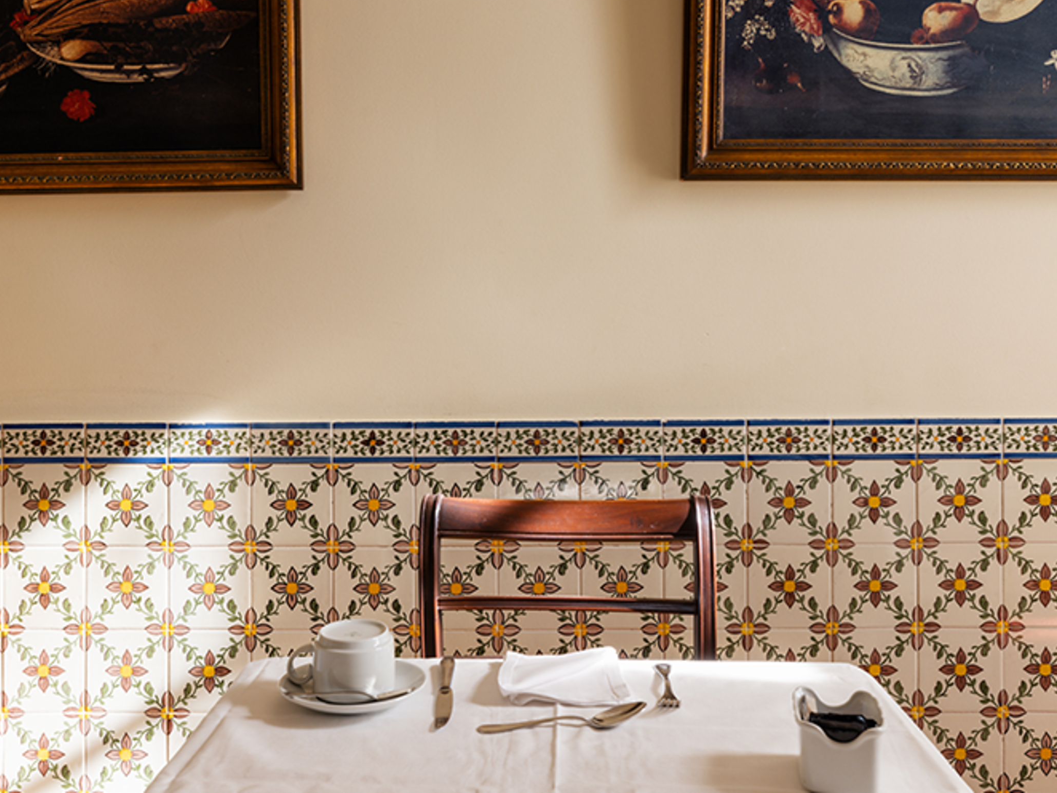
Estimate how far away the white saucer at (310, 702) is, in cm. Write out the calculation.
Opposite edges: (284, 698), (426, 678)
Actual size across the line of sight ~ 15.4 cm
Size in the image = sqrt((426 - 284)**2 + (698 - 678)**2) = 143 px
Focal length ~ 830 px
Distance from the camera = focal length * actual size / size in the image = 830 * 15.4 / 143 = 89.4 cm
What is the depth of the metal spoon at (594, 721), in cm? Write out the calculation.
Opposite edges: (478, 733), (646, 707)
Actual size across the line of sight ~ 17.5 cm
Size in the image = sqrt((646 - 478)**2 + (733 - 707)**2) = 170 px
Distance from the camera = focal length * actual size / size in the image = 830 * 17.5 / 170 = 85.4 cm
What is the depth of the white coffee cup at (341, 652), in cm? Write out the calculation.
Opposite edges: (288, 657), (394, 656)
Actual size across the line of sight ~ 11.3 cm
Size in the image = sqrt((394 - 288)**2 + (657 - 656)**2) = 106 px
Distance from the camera = focal length * actual size / size in the image = 830 * 11.3 / 106 = 88.5 cm
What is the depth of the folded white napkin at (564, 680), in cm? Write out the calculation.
Opposite edges: (498, 682), (622, 676)
Actual size across the line of sight ~ 13.9 cm
Size in the image = sqrt((622 - 498)**2 + (682 - 676)**2) = 124 px
Distance from the camera = focal length * actual size / size in the image = 830 * 13.9 / 124 = 93.0 cm
